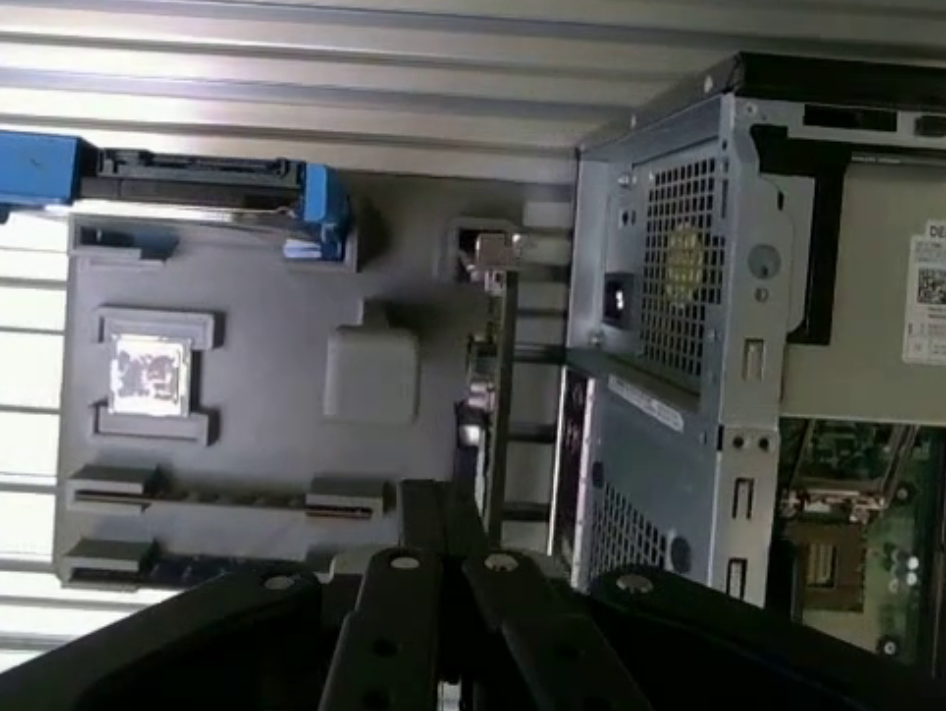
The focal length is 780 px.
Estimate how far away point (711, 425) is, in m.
0.214
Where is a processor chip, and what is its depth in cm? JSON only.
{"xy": [148, 364], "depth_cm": 36.0}
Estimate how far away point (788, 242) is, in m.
0.209
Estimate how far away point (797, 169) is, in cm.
21.1
